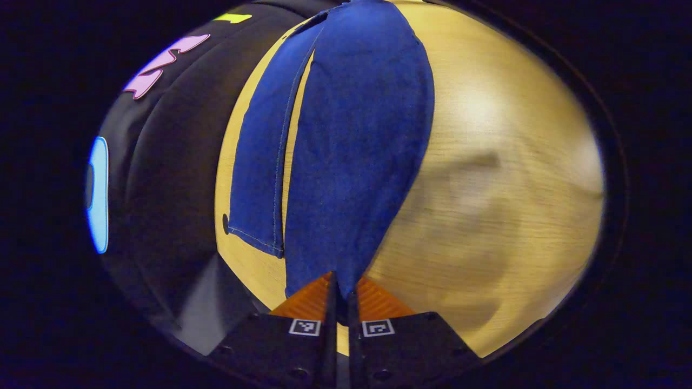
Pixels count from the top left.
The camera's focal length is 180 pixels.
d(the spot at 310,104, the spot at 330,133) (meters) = 0.057
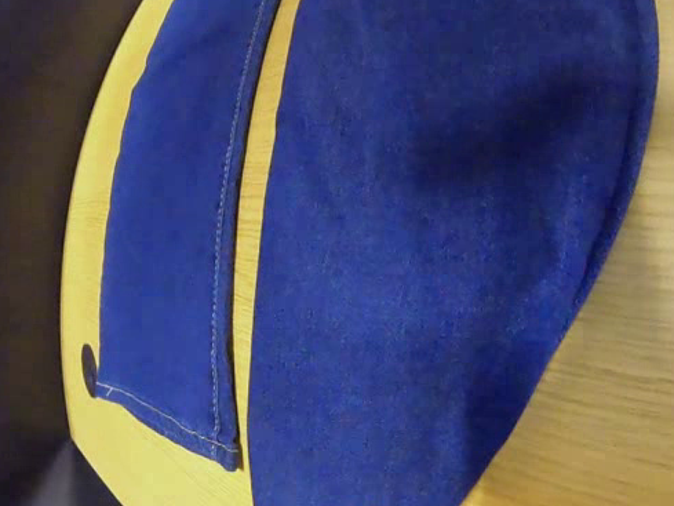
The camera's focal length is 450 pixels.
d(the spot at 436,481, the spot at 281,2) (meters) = 0.276
